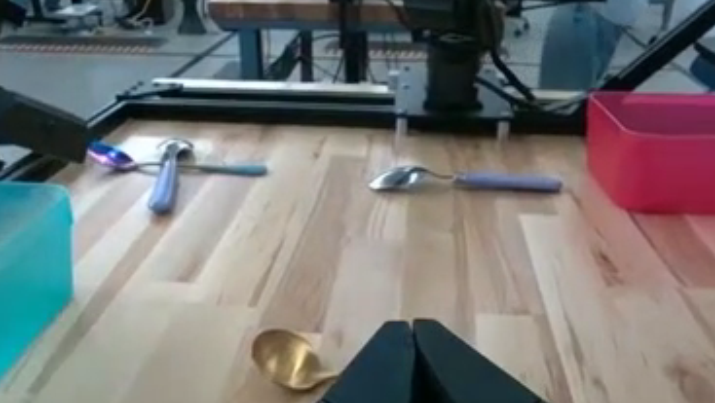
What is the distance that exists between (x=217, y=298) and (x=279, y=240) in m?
0.085

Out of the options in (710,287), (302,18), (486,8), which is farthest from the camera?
(302,18)

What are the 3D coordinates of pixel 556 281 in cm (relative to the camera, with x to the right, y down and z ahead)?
(13.1, 5.3, 41.3)

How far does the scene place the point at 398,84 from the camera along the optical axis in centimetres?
76.5

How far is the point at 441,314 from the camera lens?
37.6 cm

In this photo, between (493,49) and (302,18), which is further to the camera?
(302,18)

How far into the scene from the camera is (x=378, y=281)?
0.412 metres

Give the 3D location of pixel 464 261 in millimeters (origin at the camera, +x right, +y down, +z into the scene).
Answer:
(74, 42, 434)

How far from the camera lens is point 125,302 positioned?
38.5 cm

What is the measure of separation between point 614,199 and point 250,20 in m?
1.405

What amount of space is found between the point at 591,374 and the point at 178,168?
0.411m

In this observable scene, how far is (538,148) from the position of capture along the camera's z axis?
64.3 cm

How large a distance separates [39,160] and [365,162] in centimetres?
29.5

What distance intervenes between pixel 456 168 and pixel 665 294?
0.241 m

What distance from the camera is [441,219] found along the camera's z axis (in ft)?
1.626

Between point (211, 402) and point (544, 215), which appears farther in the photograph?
point (544, 215)

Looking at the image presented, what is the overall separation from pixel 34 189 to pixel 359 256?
211 millimetres

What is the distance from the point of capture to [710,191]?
49.2 centimetres

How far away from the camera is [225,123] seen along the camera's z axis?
710 millimetres

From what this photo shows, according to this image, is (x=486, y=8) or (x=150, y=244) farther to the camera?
(x=486, y=8)

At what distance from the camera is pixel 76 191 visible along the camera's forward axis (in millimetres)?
538

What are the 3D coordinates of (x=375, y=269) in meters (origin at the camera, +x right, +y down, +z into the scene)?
(0.012, 0.046, 0.425)

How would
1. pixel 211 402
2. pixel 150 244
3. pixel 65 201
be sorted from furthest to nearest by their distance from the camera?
pixel 150 244
pixel 65 201
pixel 211 402
